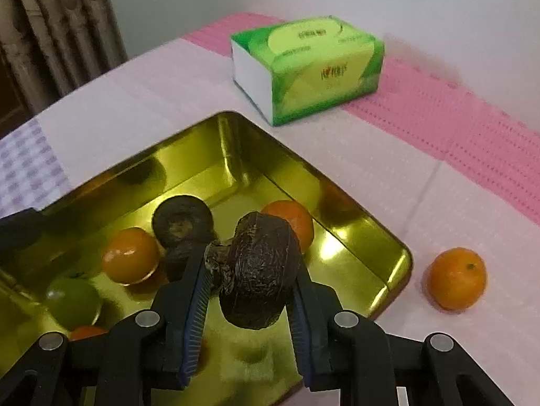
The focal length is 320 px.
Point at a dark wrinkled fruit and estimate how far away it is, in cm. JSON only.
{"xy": [183, 217], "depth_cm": 20.6}
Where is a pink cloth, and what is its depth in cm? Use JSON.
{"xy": [433, 115], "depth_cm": 29.9}
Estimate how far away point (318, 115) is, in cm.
31.1
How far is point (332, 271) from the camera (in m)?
0.20
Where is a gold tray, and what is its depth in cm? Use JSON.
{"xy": [221, 160], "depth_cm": 26.8}
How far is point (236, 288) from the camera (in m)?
0.09
